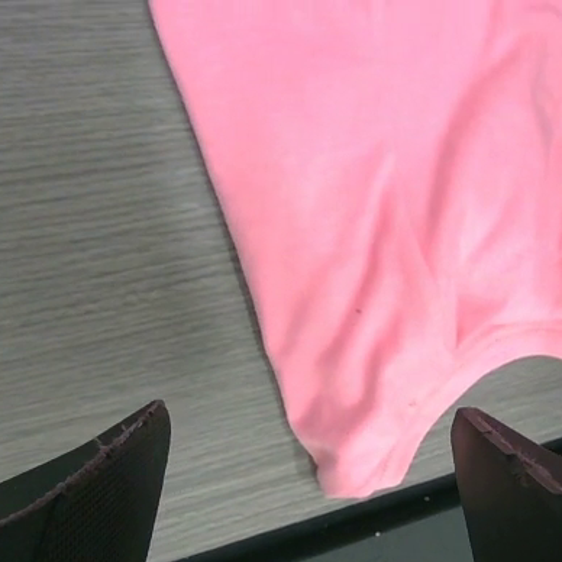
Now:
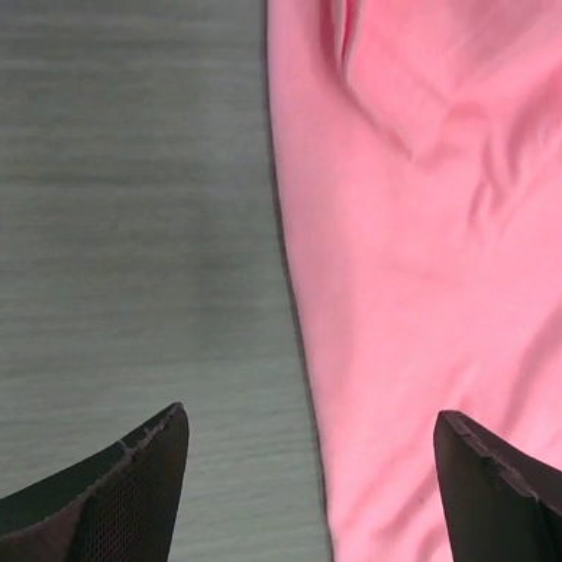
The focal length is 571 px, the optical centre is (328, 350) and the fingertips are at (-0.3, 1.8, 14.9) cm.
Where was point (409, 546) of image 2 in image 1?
[356, 367]
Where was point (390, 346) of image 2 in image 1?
[294, 139]
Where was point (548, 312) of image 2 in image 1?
[458, 90]
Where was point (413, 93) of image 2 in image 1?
out of view
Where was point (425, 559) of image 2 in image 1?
[374, 377]
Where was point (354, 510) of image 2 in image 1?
[290, 335]
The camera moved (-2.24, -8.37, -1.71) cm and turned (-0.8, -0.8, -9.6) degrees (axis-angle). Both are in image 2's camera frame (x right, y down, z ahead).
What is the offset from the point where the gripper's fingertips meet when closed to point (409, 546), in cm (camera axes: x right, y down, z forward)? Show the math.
Same point in image 1: (356, 367)
Lens distortion: small
With the camera's turn undone = (356, 367) rotated by (0.8, 0.8, 9.6) degrees = (361, 364)
Shift in y = 364 - 546 = -182 px
Pixels from centre = 364 - 350 = 14 px
Depth = (focal length × move down - pixels from centre × move ahead) / shift = (571 × (-8.37) - 14 × (-1.71)) / (-182) = (-4779.27 - (-23.94)) / (-182) = -4755.33 / (-182) = 26.1 cm
Right of the camera = (x - centre x) × depth / focal length = (409 - 328) × 26.1 / 571 = 3.7 cm
Down from the camera = (y - centre y) × depth / focal length = (546 - 350) × 26.1 / 571 = 9.0 cm
Offset = (right, down, depth) - fingertips = (3.7, 9.0, 26.1) - (-0.3, 1.8, 14.9) = (4.0, 7.2, 11.2) cm
If I closed now, would that point be between the fingertips? no
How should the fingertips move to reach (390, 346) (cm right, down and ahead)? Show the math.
Same point in image 1: (294, 139)
Lens distortion: small
With the camera's turn undone = (294, 139) rotated by (0.8, 0.8, 9.6) degrees = (338, 128)
Shift in y = 128 - 346 = -218 px
Pixels from centre = 128 - 350 = -222 px
Depth = (focal length × move down - pixels from centre × move ahead) / shift = (571 × (-8.37) - (-222) × (-1.71)) / (-218) = (-4779.27 - 379.62) / (-218) = -5158.89 / (-218) = 23.7 cm
Right of the camera = (x - centre x) × depth / focal length = (390 - 328) × 23.7 / 571 = 2.6 cm
Down from the camera = (y - centre y) × depth / focal length = (346 - 350) × 23.7 / 571 = -0.2 cm
Offset = (right, down, depth) - fingertips = (2.6, -0.2, 23.7) - (-0.3, 1.8, 14.9) = (2.9, -2.0, 8.8) cm
If I closed now, would that point be between the fingertips? no
